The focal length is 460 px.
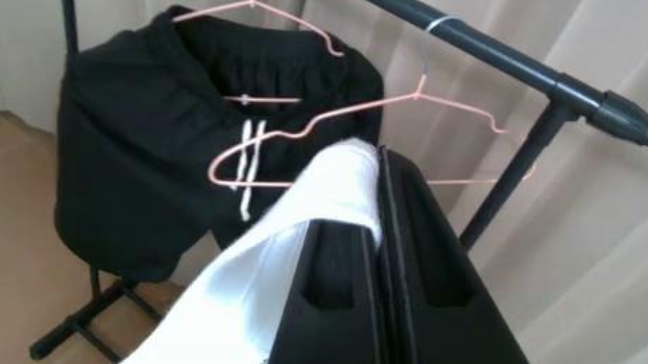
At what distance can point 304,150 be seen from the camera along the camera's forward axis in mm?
696

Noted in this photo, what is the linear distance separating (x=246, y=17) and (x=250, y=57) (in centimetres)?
27.1

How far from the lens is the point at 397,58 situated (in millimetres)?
739

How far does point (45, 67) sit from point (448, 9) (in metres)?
1.33

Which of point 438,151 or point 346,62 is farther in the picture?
point 438,151

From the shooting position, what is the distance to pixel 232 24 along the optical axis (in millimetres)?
616

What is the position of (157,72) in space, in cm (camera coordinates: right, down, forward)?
(-20.5, -13.5, 57.3)

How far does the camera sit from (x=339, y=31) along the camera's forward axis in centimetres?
77.9

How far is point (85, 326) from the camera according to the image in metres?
1.33

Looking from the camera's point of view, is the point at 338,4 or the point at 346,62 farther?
the point at 338,4

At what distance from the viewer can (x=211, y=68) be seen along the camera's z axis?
2.098 feet

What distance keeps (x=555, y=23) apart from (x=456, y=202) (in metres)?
0.33

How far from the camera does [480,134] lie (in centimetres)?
74.5

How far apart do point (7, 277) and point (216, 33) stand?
4.020ft

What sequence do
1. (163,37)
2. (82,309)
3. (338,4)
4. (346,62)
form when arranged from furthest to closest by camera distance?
(82,309), (338,4), (346,62), (163,37)

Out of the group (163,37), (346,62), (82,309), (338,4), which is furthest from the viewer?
(82,309)

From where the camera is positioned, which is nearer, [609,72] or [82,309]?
[609,72]

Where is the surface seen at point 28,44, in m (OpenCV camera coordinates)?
(-0.924, -0.432, 1.456)

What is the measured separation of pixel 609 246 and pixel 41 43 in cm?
157.0

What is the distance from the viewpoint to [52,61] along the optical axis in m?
1.42

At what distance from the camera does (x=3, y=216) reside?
5.033 feet

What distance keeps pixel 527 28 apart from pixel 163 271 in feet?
2.42

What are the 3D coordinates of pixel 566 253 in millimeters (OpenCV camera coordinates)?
(411, 121, 759)
